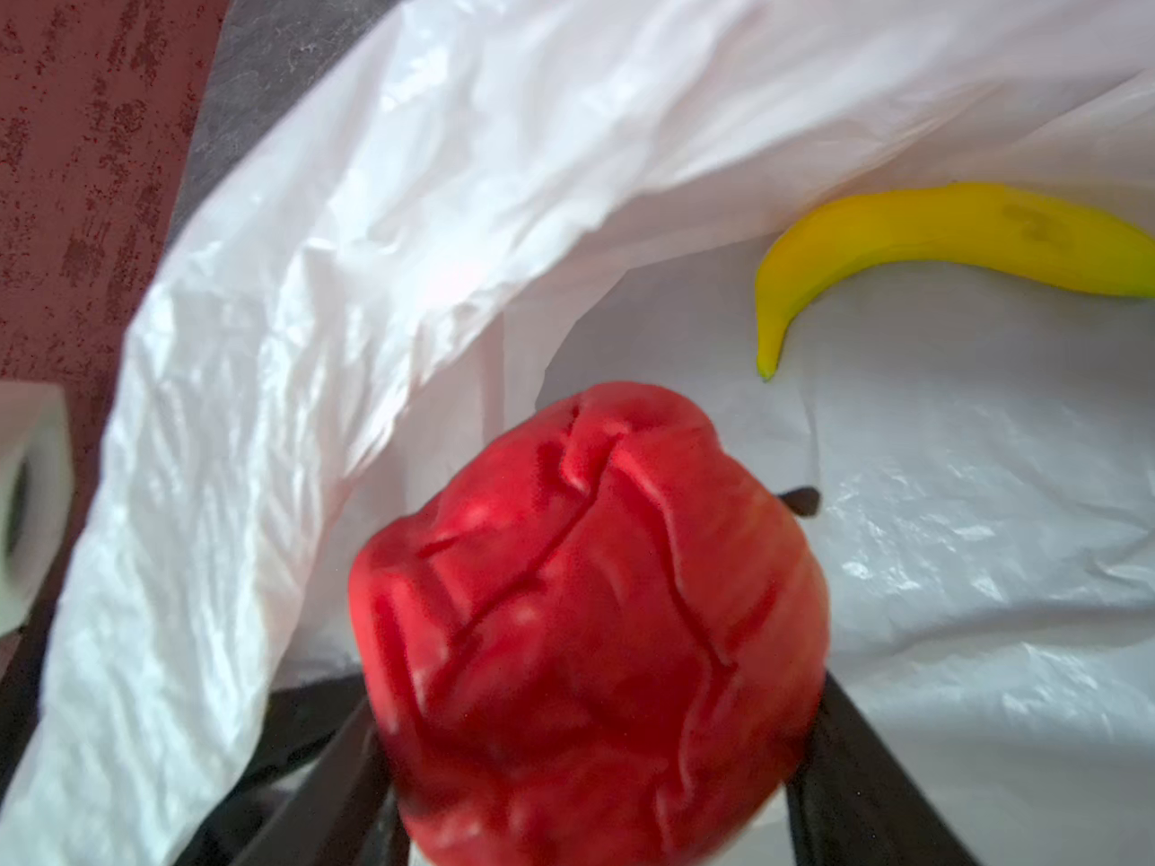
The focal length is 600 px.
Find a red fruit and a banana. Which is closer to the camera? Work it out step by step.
Red fruit: pixel (589, 616), depth ≈ 7.1 cm
Banana: pixel (973, 233), depth ≈ 23.8 cm
Depths: 7.1 < 23.8
Closer: red fruit
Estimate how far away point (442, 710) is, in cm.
6.9
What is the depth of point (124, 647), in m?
0.10
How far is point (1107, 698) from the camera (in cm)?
21.7
